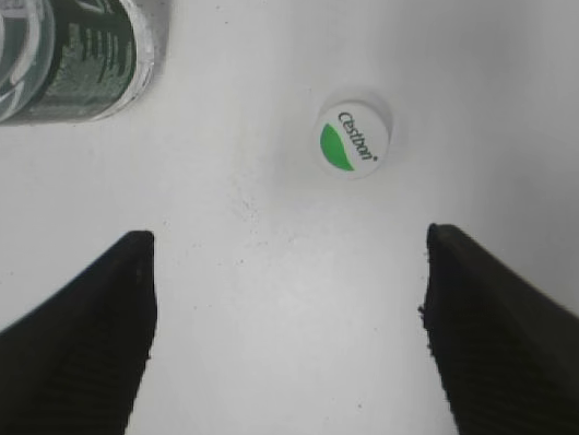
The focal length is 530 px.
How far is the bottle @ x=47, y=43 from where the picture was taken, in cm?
15.3 centimetres
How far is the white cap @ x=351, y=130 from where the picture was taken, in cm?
20.8 centimetres
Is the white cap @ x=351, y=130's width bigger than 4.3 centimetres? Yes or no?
no
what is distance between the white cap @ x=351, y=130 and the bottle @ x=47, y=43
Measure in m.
0.109 metres
